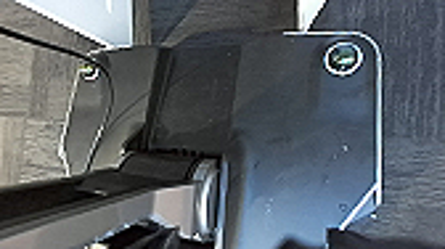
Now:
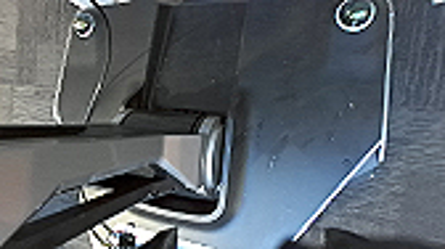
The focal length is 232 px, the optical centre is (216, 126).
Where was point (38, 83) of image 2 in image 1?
[48, 117]
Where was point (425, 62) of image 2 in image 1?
[424, 93]
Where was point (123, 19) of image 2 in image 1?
[125, 63]
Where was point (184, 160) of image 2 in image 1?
[176, 211]
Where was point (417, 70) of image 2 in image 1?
[417, 101]
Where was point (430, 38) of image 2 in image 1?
[427, 70]
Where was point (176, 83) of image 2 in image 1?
[175, 123]
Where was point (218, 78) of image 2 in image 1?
[215, 118]
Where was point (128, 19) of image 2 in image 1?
[130, 63]
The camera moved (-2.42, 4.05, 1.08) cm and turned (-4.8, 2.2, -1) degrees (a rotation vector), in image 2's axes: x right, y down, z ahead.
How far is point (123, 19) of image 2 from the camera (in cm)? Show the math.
Match in image 1: (125, 63)
Lens distortion: small
With the camera's turn undone = (125, 63) rotated by (4.8, -2.2, 1) degrees = (113, 39)
Disparity in y = 39 - 19 = 20 px
Pixels from centre = 39 - 126 = -87 px
Depth = (focal length × move down - pixels from centre × move ahead) / disparity = (232 × 4.05 - (-87) × 1.08) / 20 = (939.6 - (-93.96)) / 20 = 1033.56 / 20 = 51.7 cm
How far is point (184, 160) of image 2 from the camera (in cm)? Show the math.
Match in image 1: (176, 211)
Lens distortion: small
With the camera's turn undone = (176, 211) rotated by (4.8, -2.2, 1) degrees = (167, 189)
Disparity in y = 189 - 160 = 29 px
Pixels from centre = 189 - 126 = 63 px
Depth = (focal length × move down - pixels from centre × move ahead) / disparity = (232 × 4.05 - 63 × 1.08) / 29 = (939.6 - 68.04) / 29 = 871.56 / 29 = 30.1 cm
